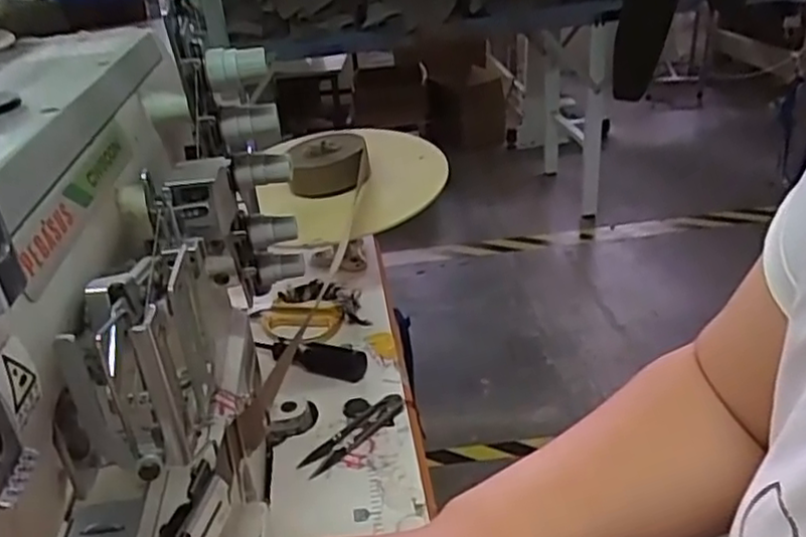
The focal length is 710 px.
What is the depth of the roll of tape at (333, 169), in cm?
75.9
